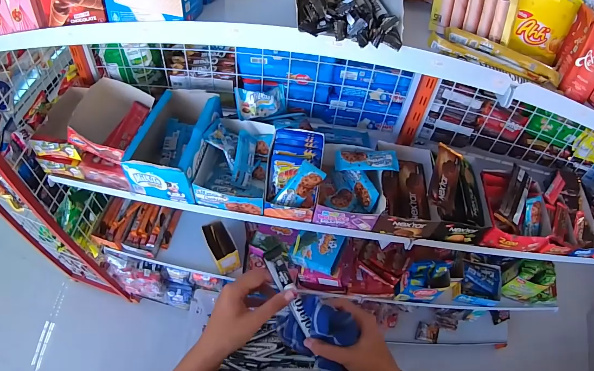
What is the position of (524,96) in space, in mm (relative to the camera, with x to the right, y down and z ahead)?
(296, -109, 344)

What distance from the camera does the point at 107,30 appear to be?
0.344 m

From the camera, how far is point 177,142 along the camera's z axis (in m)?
0.713

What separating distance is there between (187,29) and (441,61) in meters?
0.296

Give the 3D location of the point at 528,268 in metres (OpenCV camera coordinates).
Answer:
(0.741, 0.269, 0.847)

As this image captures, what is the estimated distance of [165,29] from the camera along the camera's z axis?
1.107 ft

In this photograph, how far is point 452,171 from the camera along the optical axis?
2.144 feet

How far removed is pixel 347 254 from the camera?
93.6 cm

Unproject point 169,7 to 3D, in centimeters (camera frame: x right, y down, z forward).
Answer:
(-14.0, -20.1, 31.8)

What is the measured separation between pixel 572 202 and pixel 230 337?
3.344 ft

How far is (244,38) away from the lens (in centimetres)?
34.1

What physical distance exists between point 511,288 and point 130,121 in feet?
3.991

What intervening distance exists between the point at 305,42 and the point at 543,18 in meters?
0.366

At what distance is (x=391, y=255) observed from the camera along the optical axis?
98.0cm

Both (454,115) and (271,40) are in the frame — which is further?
(454,115)

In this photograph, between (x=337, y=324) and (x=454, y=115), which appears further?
(x=454, y=115)

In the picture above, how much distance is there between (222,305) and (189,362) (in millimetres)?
78

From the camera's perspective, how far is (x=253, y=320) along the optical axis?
34.1 centimetres

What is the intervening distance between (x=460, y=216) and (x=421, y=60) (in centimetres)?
39.3

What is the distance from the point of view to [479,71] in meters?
0.339
